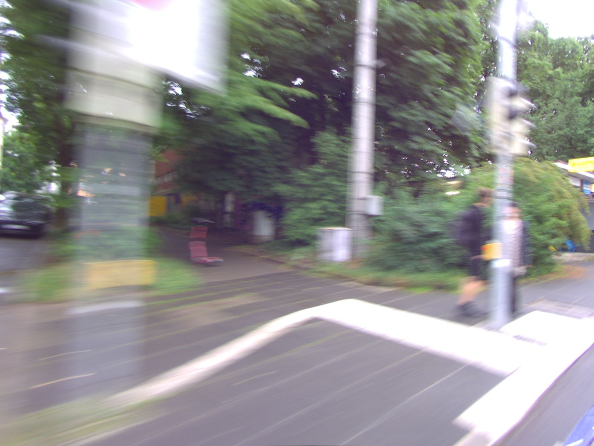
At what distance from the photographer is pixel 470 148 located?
73.5 ft

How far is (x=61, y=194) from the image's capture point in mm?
8524

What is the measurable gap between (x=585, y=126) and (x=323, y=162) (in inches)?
655

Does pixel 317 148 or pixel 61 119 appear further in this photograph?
pixel 317 148

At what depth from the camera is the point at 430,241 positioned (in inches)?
303

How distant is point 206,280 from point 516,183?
26.5ft

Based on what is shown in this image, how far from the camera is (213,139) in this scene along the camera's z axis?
13.4m

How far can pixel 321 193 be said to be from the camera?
1179 cm

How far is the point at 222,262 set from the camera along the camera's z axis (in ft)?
34.6

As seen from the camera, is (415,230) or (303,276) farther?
(303,276)

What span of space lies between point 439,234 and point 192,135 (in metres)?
8.82

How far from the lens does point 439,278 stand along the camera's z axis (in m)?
7.22

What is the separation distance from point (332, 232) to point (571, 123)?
18707 mm

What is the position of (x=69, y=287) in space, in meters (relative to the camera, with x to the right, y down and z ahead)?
(-3.92, 1.06, 6.56)

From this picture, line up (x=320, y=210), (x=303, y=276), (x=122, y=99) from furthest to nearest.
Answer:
(x=320, y=210), (x=303, y=276), (x=122, y=99)

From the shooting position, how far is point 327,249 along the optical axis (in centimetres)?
956

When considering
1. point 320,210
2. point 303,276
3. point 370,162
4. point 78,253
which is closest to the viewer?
point 78,253

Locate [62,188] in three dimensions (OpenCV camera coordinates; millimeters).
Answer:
(-5147, -736, 8337)

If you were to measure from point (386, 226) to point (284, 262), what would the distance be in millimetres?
3429

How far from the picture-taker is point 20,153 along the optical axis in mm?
63558

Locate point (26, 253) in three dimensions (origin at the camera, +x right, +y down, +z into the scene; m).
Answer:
(-7.93, 0.85, 11.20)

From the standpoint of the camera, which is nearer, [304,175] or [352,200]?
[352,200]

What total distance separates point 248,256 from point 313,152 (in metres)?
6.74
